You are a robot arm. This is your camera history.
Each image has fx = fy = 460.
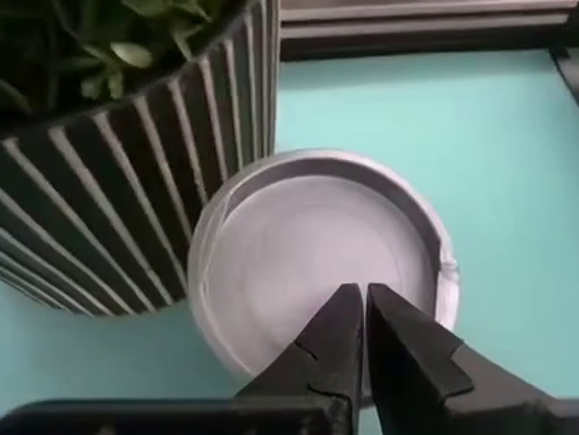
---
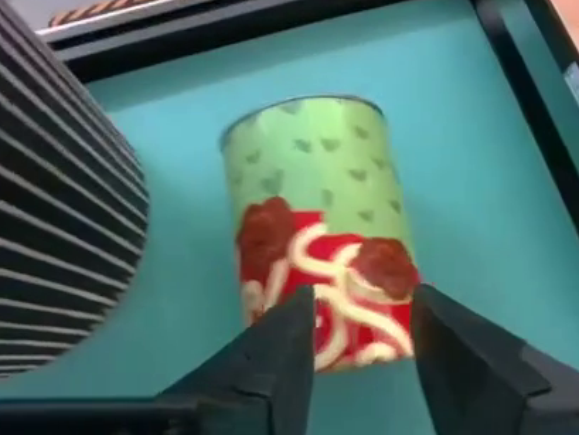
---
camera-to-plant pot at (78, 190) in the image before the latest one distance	3.8in
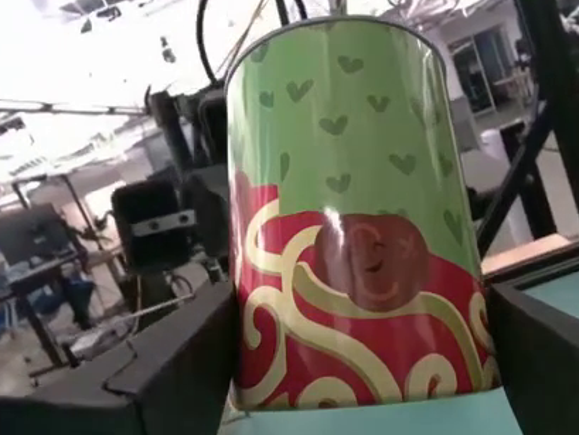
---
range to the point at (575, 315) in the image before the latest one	6.7in
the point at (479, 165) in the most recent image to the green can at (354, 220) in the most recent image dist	46.8in
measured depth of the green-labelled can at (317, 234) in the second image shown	4.8in
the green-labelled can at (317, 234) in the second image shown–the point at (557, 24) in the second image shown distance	5.0in
